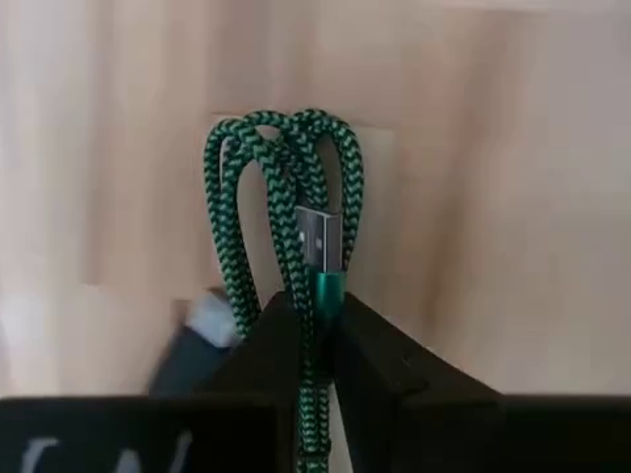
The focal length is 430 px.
Comparing how far the surface at 444,440 and the surface at 230,126 are from the camera, the nearer is the surface at 444,440.
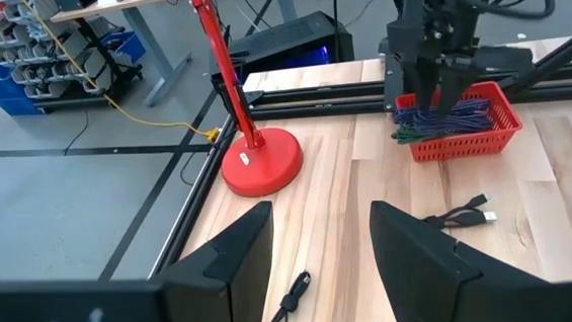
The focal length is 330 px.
Comparing how far the surface at 126,255 and the surface at 396,293 are from the camera, the nearer is the surface at 396,293.
